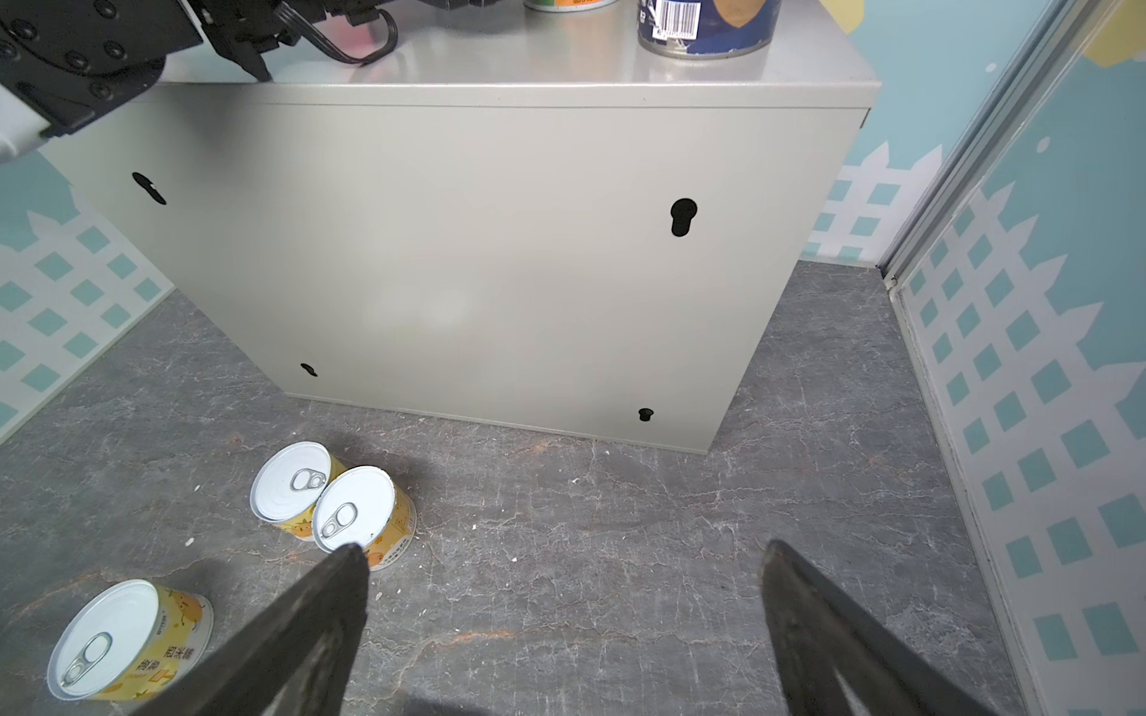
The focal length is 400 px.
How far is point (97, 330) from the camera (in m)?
0.648
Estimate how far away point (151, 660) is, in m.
0.324
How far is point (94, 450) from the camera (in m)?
0.496
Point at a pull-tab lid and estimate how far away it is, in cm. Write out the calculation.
Location: (356, 503)
Edges: (314, 514), (395, 501)
Apparent size = √((395 - 314)² + (514 - 501)²) = 82 px
Actual size ≈ 7.5 cm
Depth = focal length × actual size / apparent size = 400 × 7.5 / 82 = 36.6 cm
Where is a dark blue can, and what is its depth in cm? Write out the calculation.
Location: (710, 28)
Edges: (638, 29), (773, 29)
Apparent size = 773 - 638 = 135 px
Actual size ≈ 6.6 cm
Depth = focal length × actual size / apparent size = 400 × 6.6 / 135 = 19.6 cm
